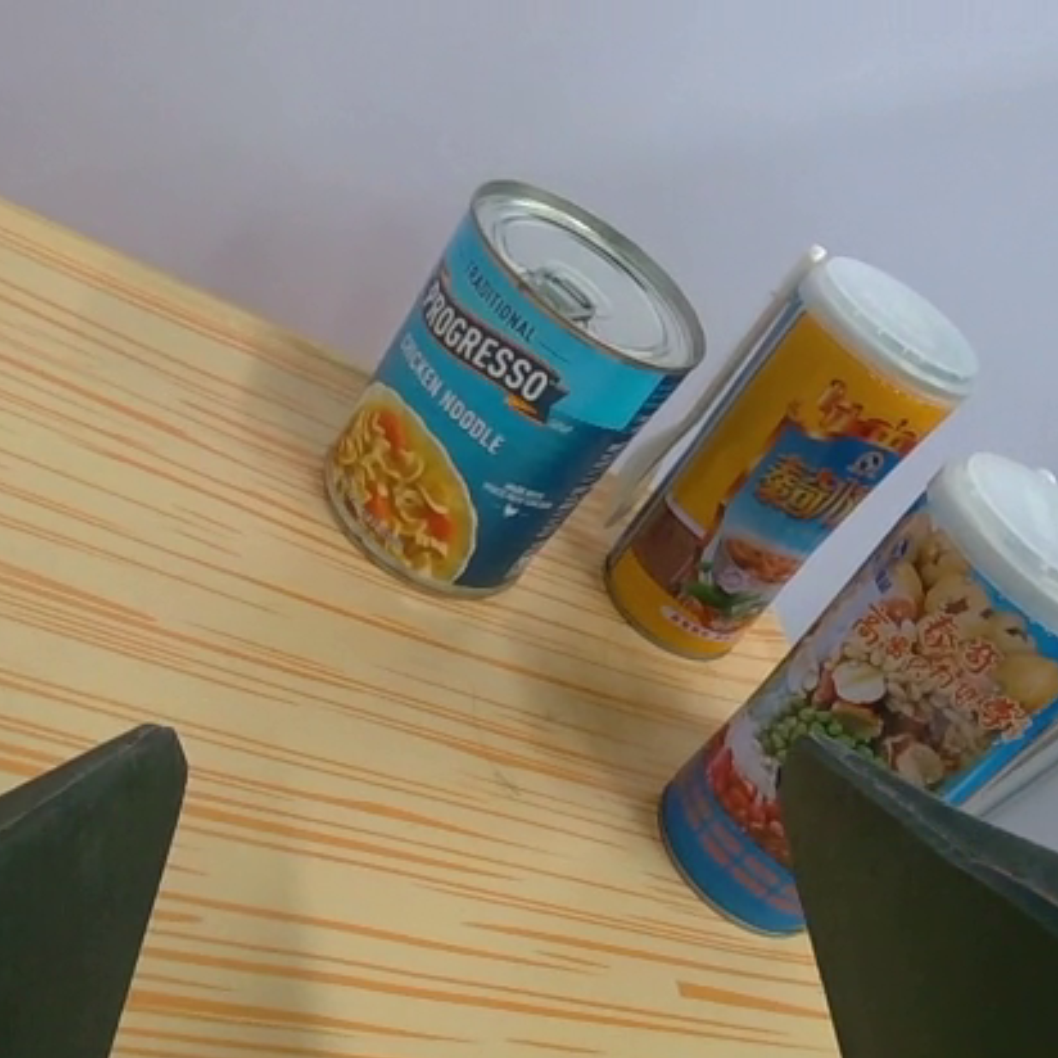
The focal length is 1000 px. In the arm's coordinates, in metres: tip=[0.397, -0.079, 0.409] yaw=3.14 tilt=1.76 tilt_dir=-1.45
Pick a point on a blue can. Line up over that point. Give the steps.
Blue can: pixel (543, 345)
Going straight down, the gripper lands at: (225, 1043)
Offset right in the image: about 0.015 m
Offset up in the image: about 0.161 m
Image right, in the arm's axes = (cos(yaw), sin(yaw)) = (cos(3.14), sin(3.14)) = (-1.000, 0.002)
Image up, in the arm's axes = (-sin(yaw), cos(yaw)) = (-0.002, -1.000)
Move = offset right * image right + offset up * image up = 0.015 * (-1.000, 0.002) + 0.161 * (-0.002, -1.000) = (-0.015, -0.161) m
Target = tip + move = (0.397, -0.079) + (-0.015, -0.161) = (0.382, -0.240) m
Length of the move = sqrt((-0.015)^2 + (-0.161)^2) = 0.162 m
Lined up to begin with (within 0.02 m)? 0.162 >= 0.02, so no
